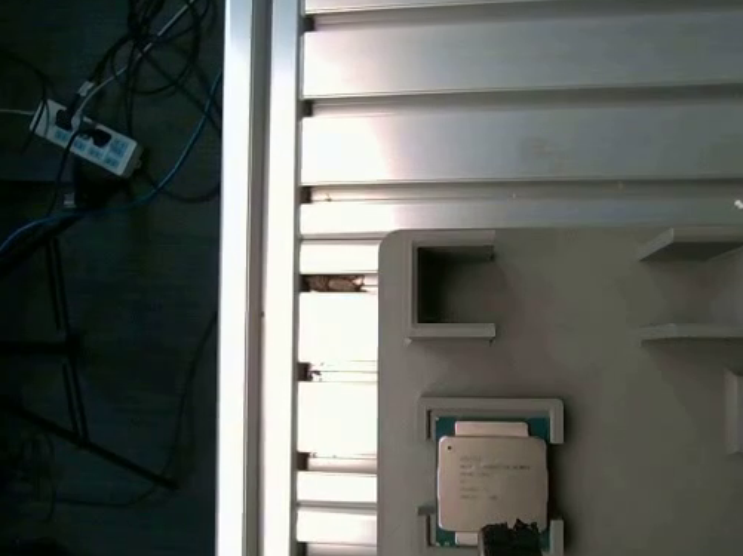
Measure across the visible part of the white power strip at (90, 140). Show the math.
Physical size ≈ 22.8 cm
Edge pixels: (36, 114), (139, 164)
Size in the image = √((139 − 36)² + (164 − 114)²) = 114 px
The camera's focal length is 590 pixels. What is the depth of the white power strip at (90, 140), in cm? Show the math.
Depth = focal length × physical size / size in the image = 590 × 22.8 / 114 = 118.0 cm
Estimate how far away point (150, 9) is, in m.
1.138
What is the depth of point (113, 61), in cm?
114.6
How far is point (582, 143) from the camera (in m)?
0.248
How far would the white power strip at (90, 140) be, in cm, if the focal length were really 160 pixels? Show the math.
Depth = focal length × physical size / size in the image = 160 × 22.8 / 114 = 32.0 cm
